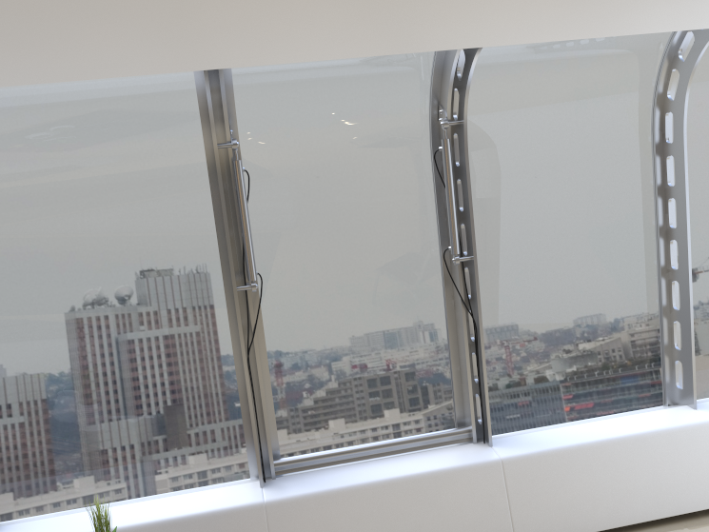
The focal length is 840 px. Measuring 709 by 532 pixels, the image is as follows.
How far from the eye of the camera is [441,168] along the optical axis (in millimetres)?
5614

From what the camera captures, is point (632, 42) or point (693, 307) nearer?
point (632, 42)

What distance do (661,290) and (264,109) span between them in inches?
122

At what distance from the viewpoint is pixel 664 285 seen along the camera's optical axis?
6.00m

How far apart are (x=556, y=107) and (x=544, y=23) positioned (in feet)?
4.89

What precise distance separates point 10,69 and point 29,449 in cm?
261

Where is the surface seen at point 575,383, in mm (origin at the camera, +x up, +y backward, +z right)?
(-847, -6015, 1599)

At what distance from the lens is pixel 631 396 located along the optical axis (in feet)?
20.0

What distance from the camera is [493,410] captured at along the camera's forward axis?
234 inches

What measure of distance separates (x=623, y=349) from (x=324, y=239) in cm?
234

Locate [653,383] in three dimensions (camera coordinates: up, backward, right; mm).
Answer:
(-866, -6117, 2212)

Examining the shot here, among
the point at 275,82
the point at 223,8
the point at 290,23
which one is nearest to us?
the point at 223,8

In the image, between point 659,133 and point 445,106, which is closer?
point 445,106

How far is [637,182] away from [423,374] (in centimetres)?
204

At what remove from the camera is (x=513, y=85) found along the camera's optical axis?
553 cm

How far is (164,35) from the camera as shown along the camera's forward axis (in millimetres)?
3806

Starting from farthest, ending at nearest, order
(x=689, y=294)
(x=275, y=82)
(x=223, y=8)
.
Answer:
(x=689, y=294) → (x=275, y=82) → (x=223, y=8)

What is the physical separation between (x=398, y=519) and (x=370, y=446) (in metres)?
0.56

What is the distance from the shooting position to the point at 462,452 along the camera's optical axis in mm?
5586

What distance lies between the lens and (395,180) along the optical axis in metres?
5.61

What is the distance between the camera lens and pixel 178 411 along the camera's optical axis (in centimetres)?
558

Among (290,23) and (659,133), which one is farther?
(659,133)

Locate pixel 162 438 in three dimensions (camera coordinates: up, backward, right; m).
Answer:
(-1.13, -5.59, -1.26)
